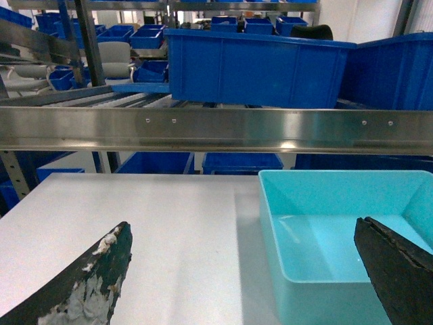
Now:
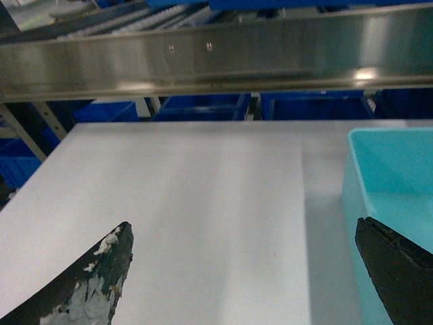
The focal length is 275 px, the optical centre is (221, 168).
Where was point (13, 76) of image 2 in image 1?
[11, 130]
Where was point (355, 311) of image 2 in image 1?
[267, 277]
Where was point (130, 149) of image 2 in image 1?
[102, 191]
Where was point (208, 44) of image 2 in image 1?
[173, 119]
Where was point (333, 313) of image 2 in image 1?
[255, 280]
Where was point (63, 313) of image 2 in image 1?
on the gripper
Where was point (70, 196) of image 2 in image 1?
[51, 223]
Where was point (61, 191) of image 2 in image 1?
[42, 220]
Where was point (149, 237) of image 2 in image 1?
hidden
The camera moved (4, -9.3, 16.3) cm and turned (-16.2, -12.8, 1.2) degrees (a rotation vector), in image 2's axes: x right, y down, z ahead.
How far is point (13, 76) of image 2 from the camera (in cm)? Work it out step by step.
In image 1: (11, 130)
Lens distortion: small
Without the rotation = (11, 130) rotated by (16.2, 12.8, -1.2) degrees = (83, 60)
Shift in x = 83 - 13 = 70 px
Pixels from centre = 83 - 221 = -138 px
Depth = (focal length * move right - pixels from centre * move ahead) / shift = (275 * 4 - (-138) * 16.3) / 70 = (1100 - (-2249.4)) / 70 = 3349.4 / 70 = 47.8 cm
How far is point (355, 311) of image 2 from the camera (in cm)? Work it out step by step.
In image 1: (267, 277)
Lens distortion: small
Without the rotation = (267, 277) rotated by (16.2, 12.8, -1.2) degrees = (330, 196)
Shift in y = 196 - 311 = -115 px
Pixels from centre = 196 - 168 = 28 px
Depth = (focal length * move down - pixels from centre * move ahead) / shift = (275 * (-9.3) - 28 * 16.3) / (-115) = (-2557.5 - 456.4) / (-115) = -3013.9 / (-115) = 26.2 cm
